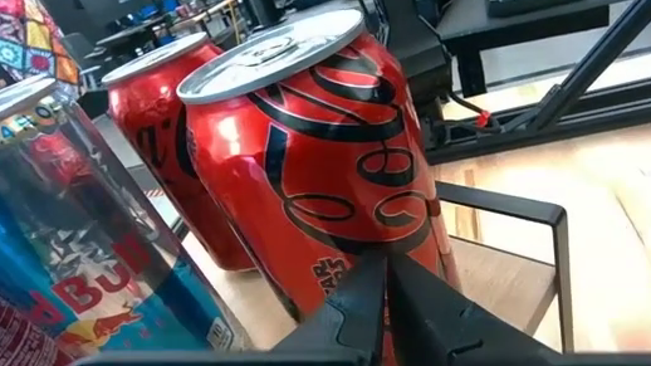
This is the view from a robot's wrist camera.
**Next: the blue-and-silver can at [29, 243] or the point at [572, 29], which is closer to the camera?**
the blue-and-silver can at [29, 243]

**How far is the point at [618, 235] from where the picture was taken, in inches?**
13.1 inches

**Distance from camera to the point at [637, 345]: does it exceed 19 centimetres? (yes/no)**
yes

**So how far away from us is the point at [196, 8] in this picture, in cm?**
430.0 centimetres

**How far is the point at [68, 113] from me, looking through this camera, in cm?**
12.8 centimetres

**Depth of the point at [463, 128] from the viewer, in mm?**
514 millimetres

